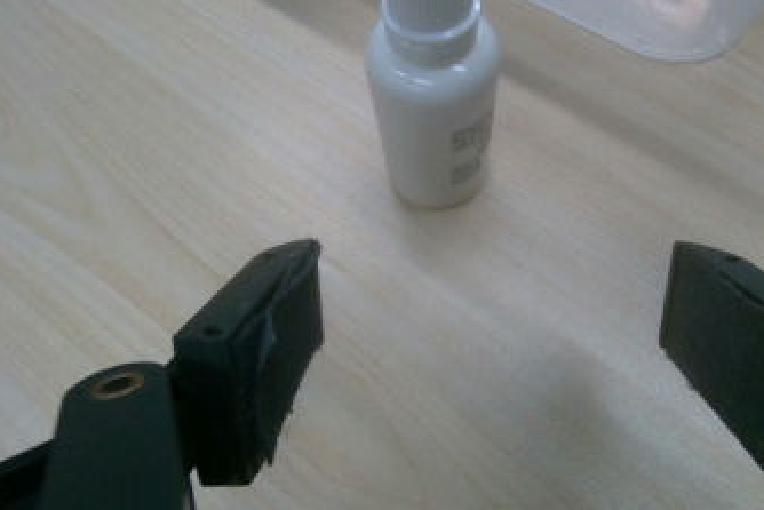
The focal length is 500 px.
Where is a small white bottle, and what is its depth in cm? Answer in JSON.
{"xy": [433, 46], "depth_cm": 9.5}
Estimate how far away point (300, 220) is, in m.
0.146
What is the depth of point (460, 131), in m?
0.114
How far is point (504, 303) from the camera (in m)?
0.135
